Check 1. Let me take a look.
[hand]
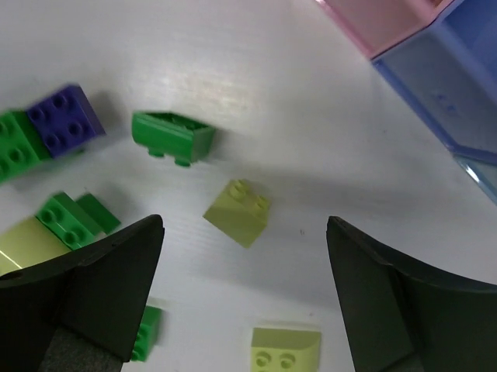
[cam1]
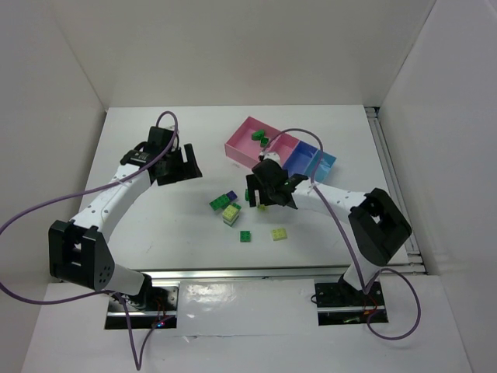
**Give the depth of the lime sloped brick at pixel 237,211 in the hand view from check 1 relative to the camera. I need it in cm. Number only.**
16.9

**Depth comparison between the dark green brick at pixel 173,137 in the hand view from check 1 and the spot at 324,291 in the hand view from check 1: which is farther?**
spot at 324,291 in the hand view from check 1

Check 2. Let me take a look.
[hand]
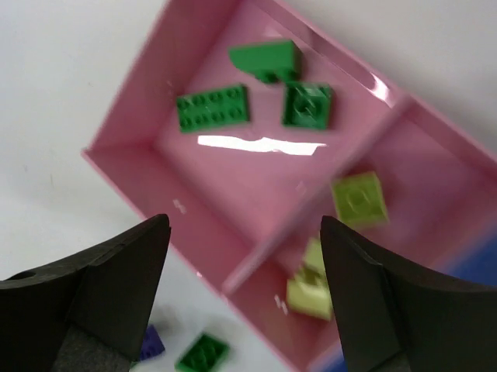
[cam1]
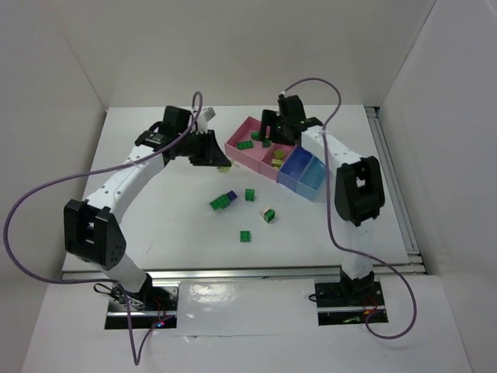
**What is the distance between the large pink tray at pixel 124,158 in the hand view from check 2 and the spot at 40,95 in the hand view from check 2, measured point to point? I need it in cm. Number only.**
17.9

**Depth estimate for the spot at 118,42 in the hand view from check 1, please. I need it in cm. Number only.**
18.2

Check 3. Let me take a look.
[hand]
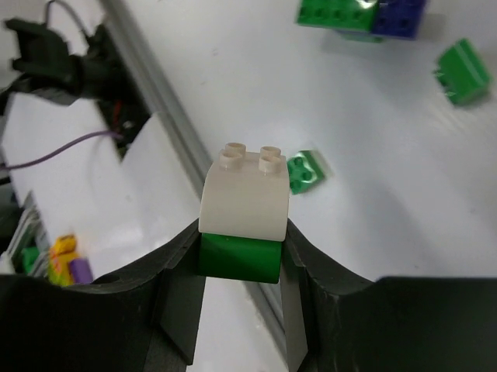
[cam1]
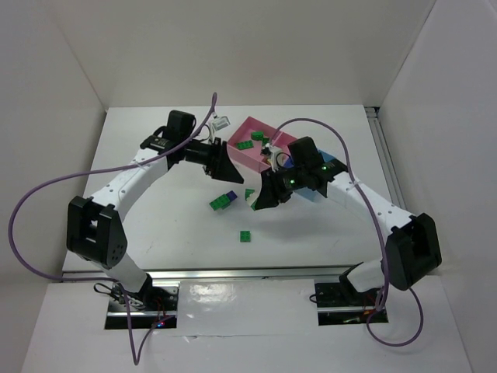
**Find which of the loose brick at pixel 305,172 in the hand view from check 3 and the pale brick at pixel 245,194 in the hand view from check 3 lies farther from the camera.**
loose brick

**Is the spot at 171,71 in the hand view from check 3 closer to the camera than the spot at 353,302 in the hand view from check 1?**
No.

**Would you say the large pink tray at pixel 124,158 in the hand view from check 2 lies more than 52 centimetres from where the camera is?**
No.

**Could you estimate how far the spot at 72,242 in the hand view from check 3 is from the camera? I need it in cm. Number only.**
63.2

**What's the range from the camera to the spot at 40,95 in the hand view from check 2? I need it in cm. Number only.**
33.8

